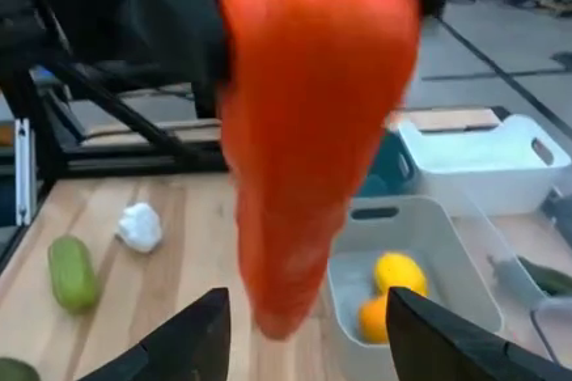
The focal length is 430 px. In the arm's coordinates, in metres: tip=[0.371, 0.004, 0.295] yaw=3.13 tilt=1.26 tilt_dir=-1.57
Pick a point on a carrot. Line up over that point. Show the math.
Carrot: pixel (313, 142)
Going straight down, the gripper lands at: (310, 306)
Offset right in the picture ~ 0.000 m
Offset up in the picture ~ 0.001 m
Picture right, in the arm's axes = (cos(yaw), sin(yaw)) = (cos(3.13), sin(3.13)) = (-1.000, 0.012)
Picture up, in the arm's axes = (-sin(yaw), cos(yaw)) = (-0.012, -1.000)
Move = offset right * picture right + offset up * picture up = 0.000 * (-1.000, 0.012) + 0.001 * (-0.012, -1.000) = (0.000, -0.001) m
New position = tip + move = (0.371, 0.004) + (0.000, -0.001) = (0.371, 0.003) m
Length of the move = sqrt(0.000**2 + (-0.001)**2) = 0.001 m
Lined up to begin with (within 0.02 m)? 0.001 < 0.02, so yes
